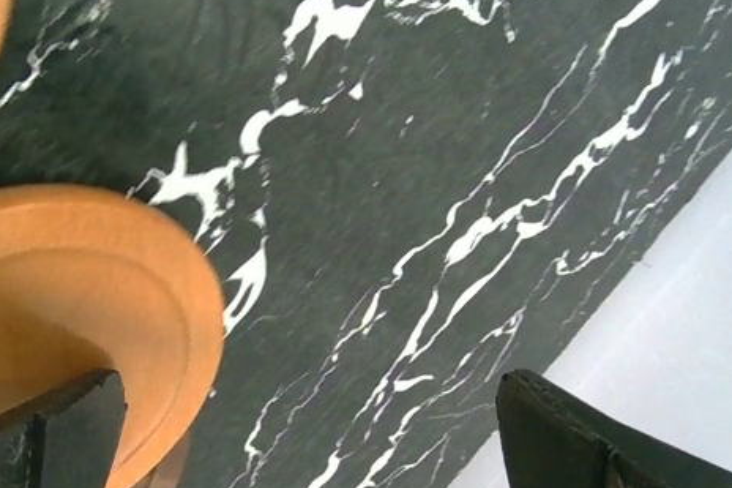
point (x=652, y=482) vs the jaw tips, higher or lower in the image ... Lower.
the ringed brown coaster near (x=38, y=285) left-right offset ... Left: 0.048 meters.
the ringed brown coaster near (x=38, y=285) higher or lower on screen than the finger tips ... Higher.
